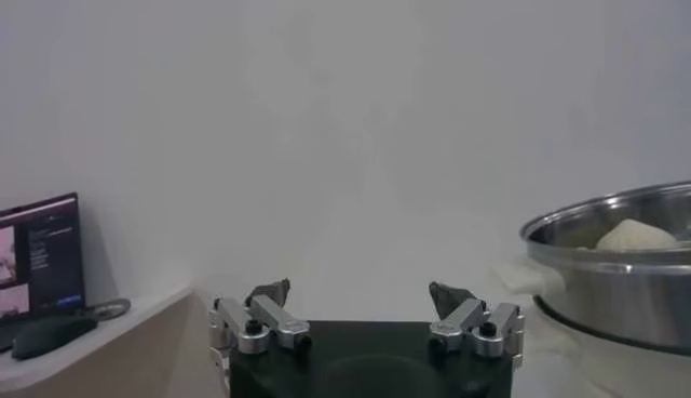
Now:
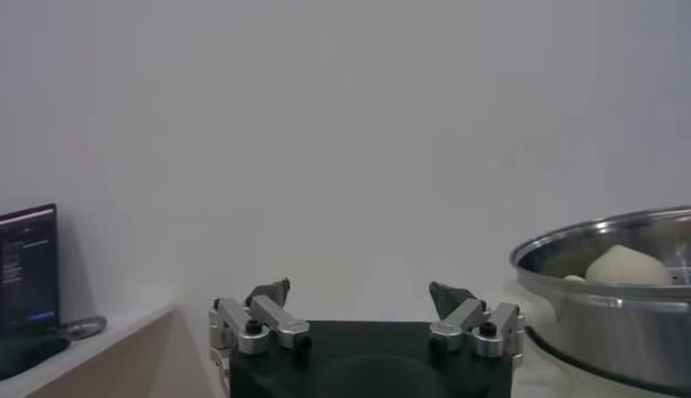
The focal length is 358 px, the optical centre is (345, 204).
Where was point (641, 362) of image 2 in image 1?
[649, 325]
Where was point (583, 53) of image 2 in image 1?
[596, 28]
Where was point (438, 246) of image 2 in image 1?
[450, 226]
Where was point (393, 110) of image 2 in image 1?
[403, 92]
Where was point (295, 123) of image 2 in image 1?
[305, 108]
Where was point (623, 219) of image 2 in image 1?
[634, 194]
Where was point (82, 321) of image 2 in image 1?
[107, 303]
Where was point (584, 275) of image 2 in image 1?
[595, 247]
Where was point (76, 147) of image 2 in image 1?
[93, 137]
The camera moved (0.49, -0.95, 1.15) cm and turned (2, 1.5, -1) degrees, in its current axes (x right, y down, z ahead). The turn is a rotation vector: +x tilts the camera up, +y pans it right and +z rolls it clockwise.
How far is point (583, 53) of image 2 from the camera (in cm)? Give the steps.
In image 1: (596, 28)
Lens distortion: small
Without the rotation = (596, 28) rotated by (-2, -1.5, 1) degrees = (581, 50)
Parallax in y = 50 - 53 = -3 px, too small to triangulate
Estimated depth ≈ 63.9 cm
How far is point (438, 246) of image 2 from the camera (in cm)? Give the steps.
In image 1: (450, 226)
Lens distortion: small
Without the rotation = (450, 226) rotated by (-2, -1.5, 1) degrees = (440, 240)
Parallax in y = 240 - 246 = -6 px, too small to triangulate
Estimated depth ≈ 68.2 cm
